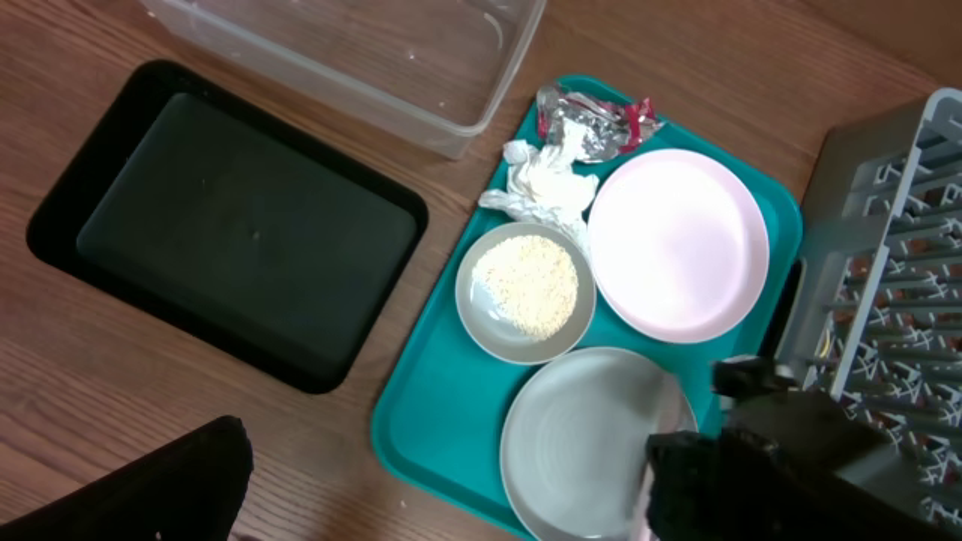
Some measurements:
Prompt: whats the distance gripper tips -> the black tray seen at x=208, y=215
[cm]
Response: Around 41.6 cm

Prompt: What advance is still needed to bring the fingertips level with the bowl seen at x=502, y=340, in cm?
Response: Around 29.4 cm

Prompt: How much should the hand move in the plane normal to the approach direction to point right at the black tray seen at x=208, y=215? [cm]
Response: Left: 24.0 cm, then down: 7.1 cm

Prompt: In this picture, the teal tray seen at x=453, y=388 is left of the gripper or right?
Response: Left

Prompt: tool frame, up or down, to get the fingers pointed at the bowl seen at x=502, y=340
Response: Down

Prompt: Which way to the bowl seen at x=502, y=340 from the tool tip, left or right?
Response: Right

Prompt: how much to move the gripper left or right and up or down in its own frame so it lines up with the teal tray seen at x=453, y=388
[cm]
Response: Left: 2.6 cm, then down: 21.6 cm

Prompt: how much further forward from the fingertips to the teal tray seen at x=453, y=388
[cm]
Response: Around 27.8 cm

